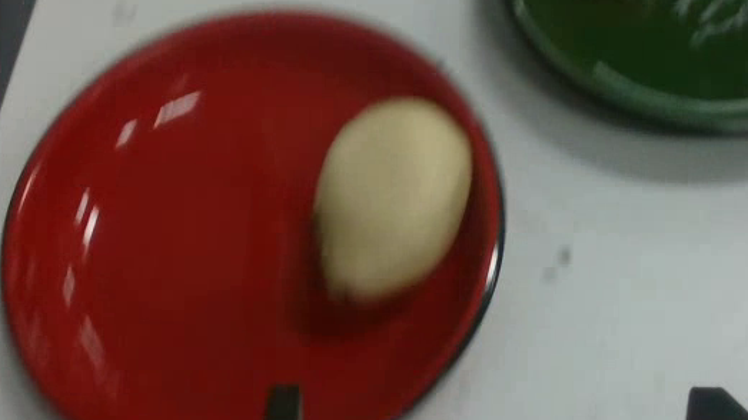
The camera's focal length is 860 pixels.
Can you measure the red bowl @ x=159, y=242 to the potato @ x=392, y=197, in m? 0.137 m.
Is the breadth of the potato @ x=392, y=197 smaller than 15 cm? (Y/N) Y.
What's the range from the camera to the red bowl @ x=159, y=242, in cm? 45.0 cm.
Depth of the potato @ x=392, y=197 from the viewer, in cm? 38.1 cm.
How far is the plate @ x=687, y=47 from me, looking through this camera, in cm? 45.7 cm.
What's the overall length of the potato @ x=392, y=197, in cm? 10.0 cm.
